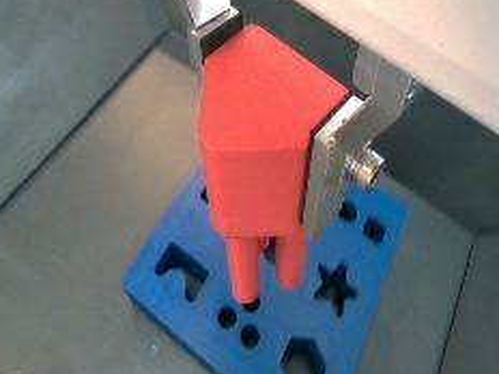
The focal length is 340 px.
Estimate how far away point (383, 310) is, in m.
0.392
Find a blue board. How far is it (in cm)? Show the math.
Location: (293, 357)
Opposite edges: (140, 251), (365, 330)
Apparent size = √((365 - 140)² + (330 - 251)²) = 238 px
Real size ≈ 23.8 cm
Distance from the camera = focal length · real size / apparent size = 340 · 23.8 / 238 = 34.0 cm
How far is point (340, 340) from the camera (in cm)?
32.6
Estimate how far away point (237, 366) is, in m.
0.315
